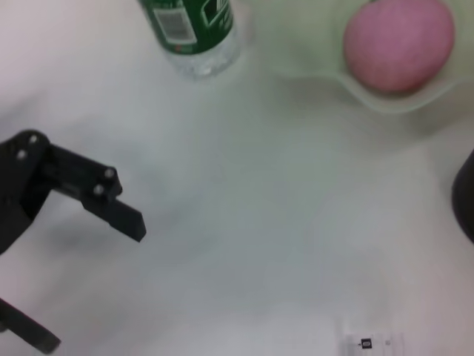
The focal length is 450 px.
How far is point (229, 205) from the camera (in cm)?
29.2
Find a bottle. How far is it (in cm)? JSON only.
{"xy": [195, 31], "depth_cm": 29.4}
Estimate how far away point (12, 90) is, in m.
0.36
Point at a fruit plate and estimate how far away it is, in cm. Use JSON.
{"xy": [300, 33], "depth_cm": 32.7}
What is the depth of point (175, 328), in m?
0.27
